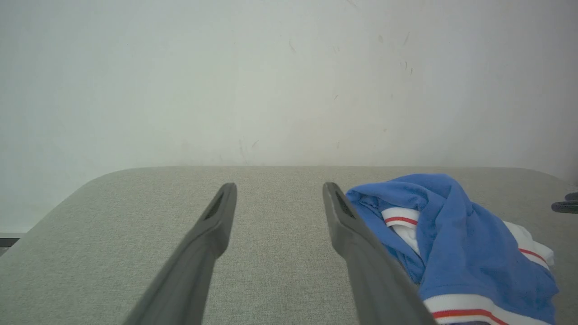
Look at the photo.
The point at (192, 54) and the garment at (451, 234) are 54.7cm apart.
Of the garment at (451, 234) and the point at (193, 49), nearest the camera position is the garment at (451, 234).
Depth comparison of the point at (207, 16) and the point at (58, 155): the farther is the point at (58, 155).
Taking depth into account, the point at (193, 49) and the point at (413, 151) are 64.4cm apart.
